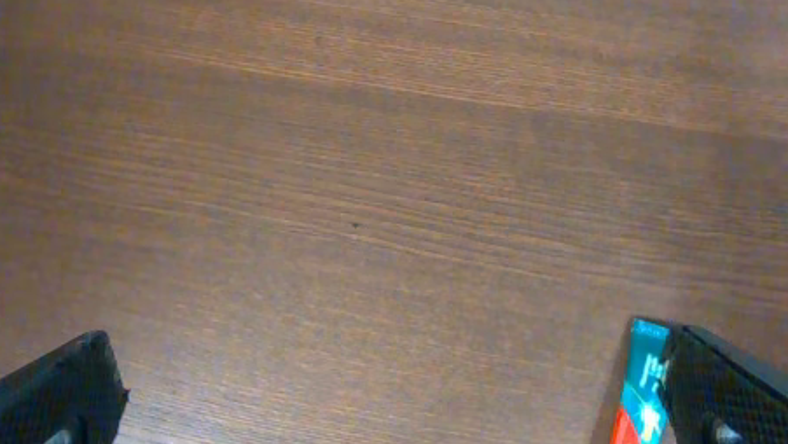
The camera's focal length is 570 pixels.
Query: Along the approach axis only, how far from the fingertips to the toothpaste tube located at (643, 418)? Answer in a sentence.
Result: The approach-axis offset between the TCP and the toothpaste tube located at (643, 418) is 15.3 centimeters.
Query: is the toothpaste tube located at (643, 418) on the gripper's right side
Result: Yes.
